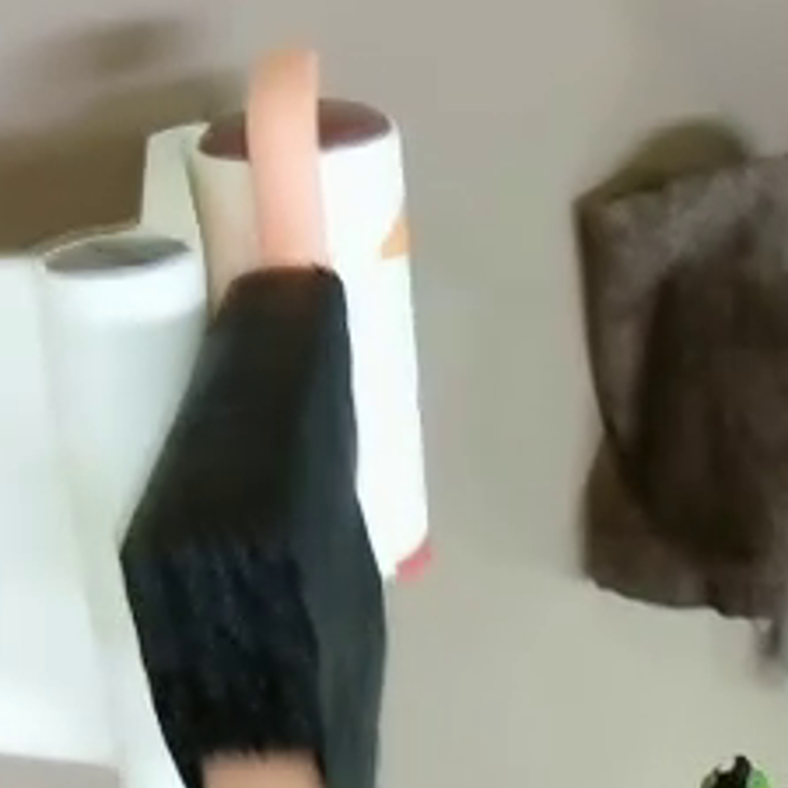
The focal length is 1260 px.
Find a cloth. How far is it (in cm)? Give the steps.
Pixel: (726, 292)
Edges: (722, 167), (732, 616)
Size in pixels = sqrt((732 - 722)**2 + (616 - 167)**2) = 449 px
Physical size ~ 15.0 cm
Depth = focal length * physical size / size in pixels = 1260 * 15.0 / 449 = 42.1 cm
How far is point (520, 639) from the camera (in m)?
0.45
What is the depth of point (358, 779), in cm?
16.0
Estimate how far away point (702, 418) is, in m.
0.41
